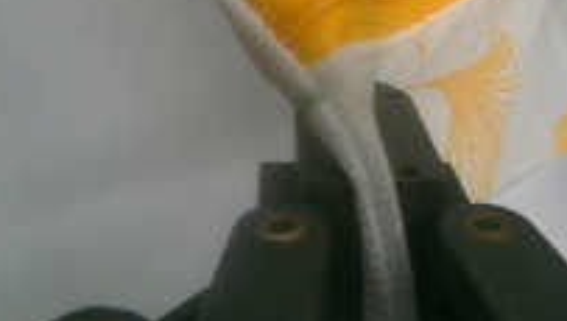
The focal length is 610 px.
The distance from the camera to the surface at (43, 163) comes out to 159 mm.
The estimated depth of the surface at (425, 263) from the camera is 80 mm.
The depth of the surface at (29, 238) is 157 mm.
The nearer to the camera, of the surface at (554, 174) and the surface at (174, 107), is the surface at (174, 107).
The distance from the surface at (425, 263) to the surface at (43, 163) is 114 mm.
In camera coordinates, the surface at (280, 48) has a depth of 108 mm.
